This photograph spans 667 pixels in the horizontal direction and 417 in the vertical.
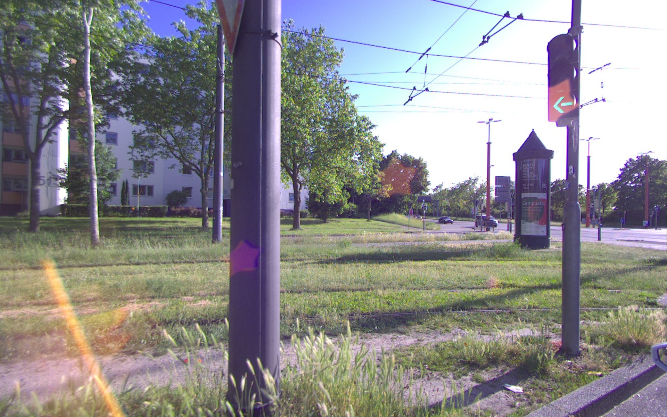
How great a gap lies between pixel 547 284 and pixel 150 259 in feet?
31.9

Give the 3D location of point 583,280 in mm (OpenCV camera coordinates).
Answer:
(5824, 1571, 8042)

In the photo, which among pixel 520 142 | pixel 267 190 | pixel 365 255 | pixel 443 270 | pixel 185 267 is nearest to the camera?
pixel 267 190

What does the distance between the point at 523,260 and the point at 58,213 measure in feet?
114

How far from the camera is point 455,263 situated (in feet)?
33.3

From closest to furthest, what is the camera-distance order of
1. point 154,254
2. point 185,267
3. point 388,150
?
point 185,267 < point 154,254 < point 388,150

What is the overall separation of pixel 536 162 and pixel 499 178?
2901 cm

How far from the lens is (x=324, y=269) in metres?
8.01

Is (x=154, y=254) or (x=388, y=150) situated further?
(x=388, y=150)

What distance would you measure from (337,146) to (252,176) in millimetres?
25923

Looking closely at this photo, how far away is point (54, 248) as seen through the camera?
9139 millimetres

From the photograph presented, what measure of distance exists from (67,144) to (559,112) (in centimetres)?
4582

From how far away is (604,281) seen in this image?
26.4 ft

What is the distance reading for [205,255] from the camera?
9.84 m

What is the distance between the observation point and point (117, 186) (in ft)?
127

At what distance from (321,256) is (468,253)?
5.44 meters

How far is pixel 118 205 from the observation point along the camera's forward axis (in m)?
34.6

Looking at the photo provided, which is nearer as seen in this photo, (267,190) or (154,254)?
(267,190)

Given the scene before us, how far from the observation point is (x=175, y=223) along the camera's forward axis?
27.5 meters

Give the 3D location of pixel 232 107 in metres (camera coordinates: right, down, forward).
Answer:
(-0.62, -0.60, 2.05)

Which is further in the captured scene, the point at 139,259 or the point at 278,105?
the point at 139,259

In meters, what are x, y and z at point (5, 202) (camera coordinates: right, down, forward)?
(-32.53, -0.78, 33.68)

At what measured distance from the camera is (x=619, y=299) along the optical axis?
647 centimetres
